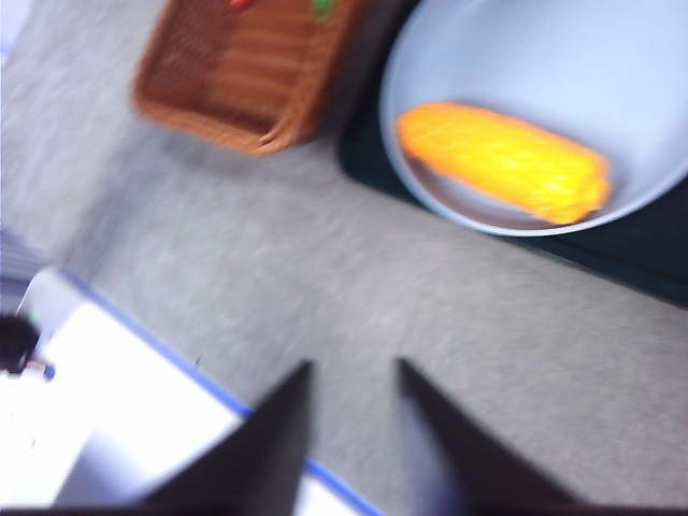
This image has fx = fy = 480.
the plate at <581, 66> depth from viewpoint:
30 centimeters
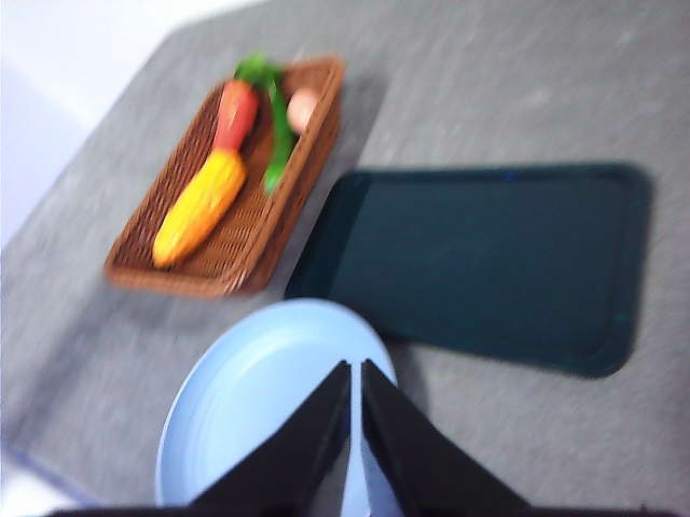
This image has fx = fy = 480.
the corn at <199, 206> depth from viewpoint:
49 centimeters
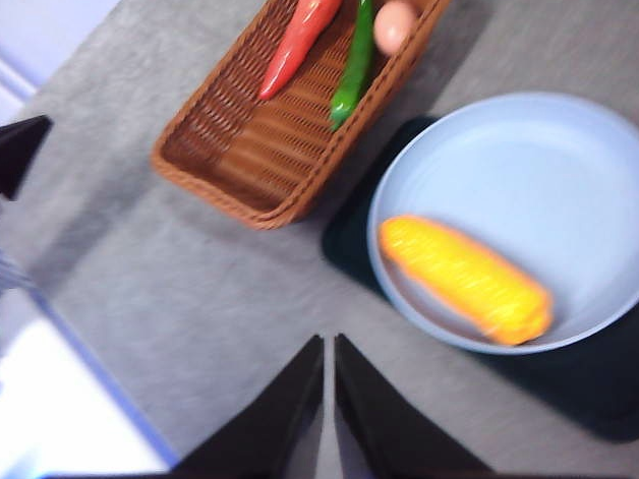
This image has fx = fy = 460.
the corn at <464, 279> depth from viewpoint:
30 centimeters
